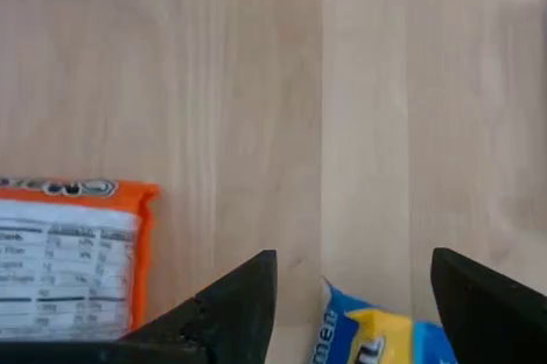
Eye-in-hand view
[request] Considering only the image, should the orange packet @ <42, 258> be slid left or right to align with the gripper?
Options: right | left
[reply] right
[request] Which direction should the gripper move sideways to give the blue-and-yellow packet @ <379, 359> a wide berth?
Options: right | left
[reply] left
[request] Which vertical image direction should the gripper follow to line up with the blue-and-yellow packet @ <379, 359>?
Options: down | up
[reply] down
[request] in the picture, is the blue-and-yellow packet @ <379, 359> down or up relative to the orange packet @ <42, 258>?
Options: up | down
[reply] down
